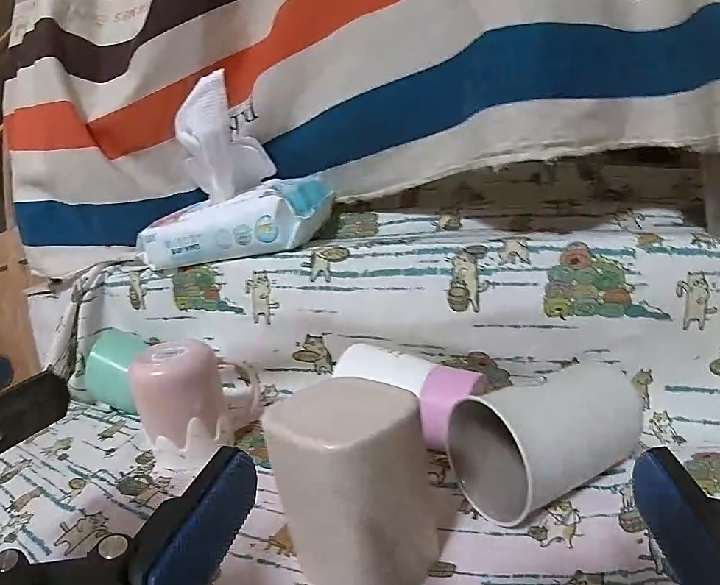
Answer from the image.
camera-to-point at 495,495 distance: 26.1 centimeters.
more remote of the point at 522,572 and the point at 144,244: The point at 144,244.
viewer distance to the point at 383,44: 39.1 centimeters.
estimated 3D distance, the point at 474,135 to the point at 383,44: 14.0 centimeters.
the point at 566,3 observed depth: 27.8 centimeters.
the point at 474,135 camera depth: 34.7 centimeters.
